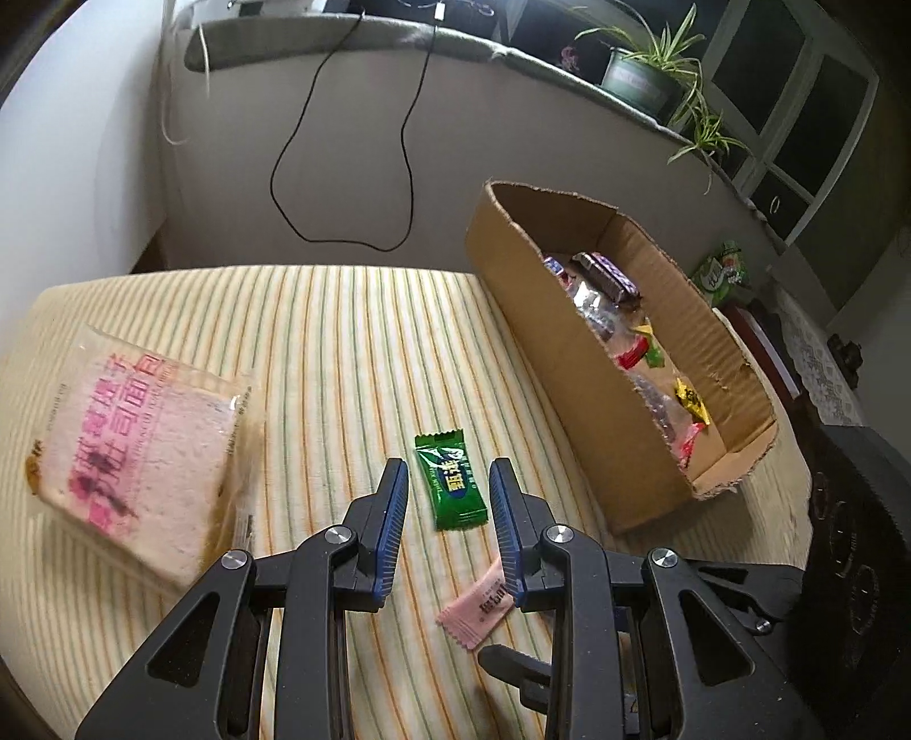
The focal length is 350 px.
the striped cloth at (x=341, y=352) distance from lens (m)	0.18
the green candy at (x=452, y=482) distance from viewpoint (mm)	156
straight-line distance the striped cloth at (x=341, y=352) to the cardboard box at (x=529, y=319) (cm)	11
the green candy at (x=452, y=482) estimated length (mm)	48
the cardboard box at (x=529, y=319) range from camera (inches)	8
